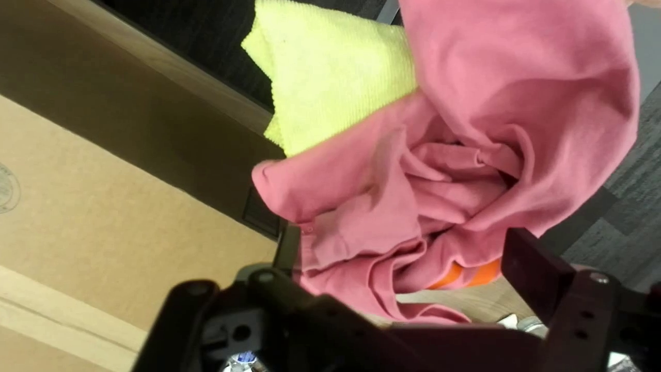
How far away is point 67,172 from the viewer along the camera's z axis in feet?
0.98

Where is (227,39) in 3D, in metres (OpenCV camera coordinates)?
(-0.331, -0.470, 1.199)

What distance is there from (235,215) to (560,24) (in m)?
0.27

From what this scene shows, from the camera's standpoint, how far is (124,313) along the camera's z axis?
0.36m

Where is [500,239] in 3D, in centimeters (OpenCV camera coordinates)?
(8.4, 2.6, 18.9)

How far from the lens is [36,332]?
36.0 centimetres

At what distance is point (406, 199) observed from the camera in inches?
6.89

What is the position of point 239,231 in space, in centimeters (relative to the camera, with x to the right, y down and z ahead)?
(-8.1, 3.8, 33.4)

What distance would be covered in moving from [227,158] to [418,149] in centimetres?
28.5

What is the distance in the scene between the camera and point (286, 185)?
0.21 m

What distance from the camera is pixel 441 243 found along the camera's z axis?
0.19 metres

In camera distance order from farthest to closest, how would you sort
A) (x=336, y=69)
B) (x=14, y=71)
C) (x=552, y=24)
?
(x=14, y=71) → (x=336, y=69) → (x=552, y=24)

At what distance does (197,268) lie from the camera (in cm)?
34.6

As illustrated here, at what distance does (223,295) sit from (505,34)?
0.15 m

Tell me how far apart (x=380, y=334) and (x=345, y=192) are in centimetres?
12.2

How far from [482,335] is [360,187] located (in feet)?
0.38

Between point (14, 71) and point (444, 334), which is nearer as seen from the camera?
point (444, 334)

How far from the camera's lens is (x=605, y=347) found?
0.264 ft

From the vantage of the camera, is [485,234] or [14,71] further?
[14,71]

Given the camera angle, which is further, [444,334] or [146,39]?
[146,39]

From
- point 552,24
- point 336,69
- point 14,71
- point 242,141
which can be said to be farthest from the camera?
point 242,141

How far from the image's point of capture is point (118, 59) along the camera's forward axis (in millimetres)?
467

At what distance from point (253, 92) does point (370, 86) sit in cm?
115.2
